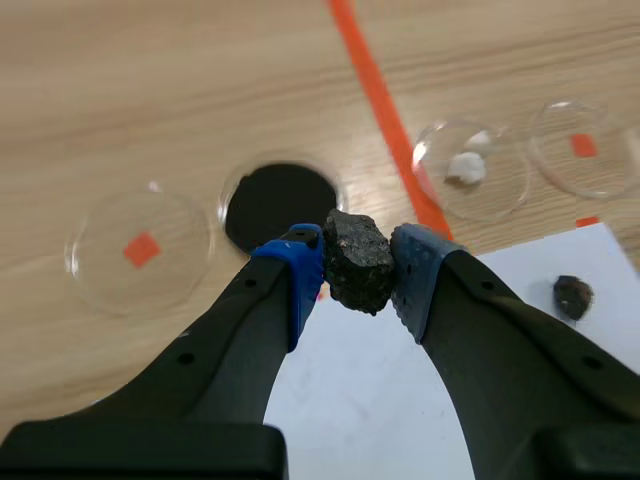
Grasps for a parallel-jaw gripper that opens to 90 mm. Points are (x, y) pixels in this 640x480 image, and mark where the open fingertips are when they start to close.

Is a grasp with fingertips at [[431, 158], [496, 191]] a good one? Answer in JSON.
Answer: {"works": true}

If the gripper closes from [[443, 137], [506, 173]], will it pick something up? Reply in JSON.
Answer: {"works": false, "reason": "slips"}

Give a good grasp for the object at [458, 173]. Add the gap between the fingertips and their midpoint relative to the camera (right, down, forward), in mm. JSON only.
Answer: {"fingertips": [[429, 146], [502, 198]], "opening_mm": 67, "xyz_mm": [107, -57, 296]}

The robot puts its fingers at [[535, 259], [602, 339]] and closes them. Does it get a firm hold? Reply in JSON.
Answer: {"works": true}

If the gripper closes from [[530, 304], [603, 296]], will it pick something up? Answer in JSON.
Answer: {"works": true}

